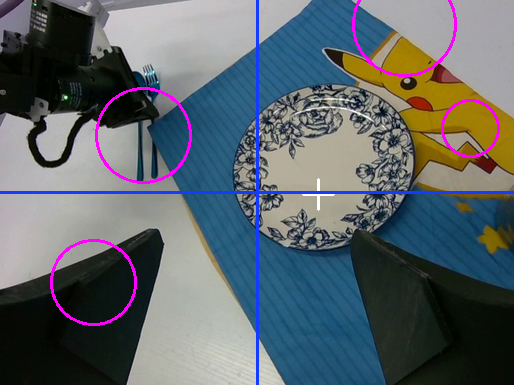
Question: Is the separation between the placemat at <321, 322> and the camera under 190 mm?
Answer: no

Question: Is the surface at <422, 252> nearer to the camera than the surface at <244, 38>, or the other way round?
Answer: the surface at <422, 252>

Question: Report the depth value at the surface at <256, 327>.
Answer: about 352 mm

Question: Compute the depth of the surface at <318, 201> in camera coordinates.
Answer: about 377 mm

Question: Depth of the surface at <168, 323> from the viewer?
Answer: about 402 mm

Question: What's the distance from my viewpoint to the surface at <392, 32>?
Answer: about 422 mm

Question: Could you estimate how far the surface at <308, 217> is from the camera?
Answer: about 375 mm

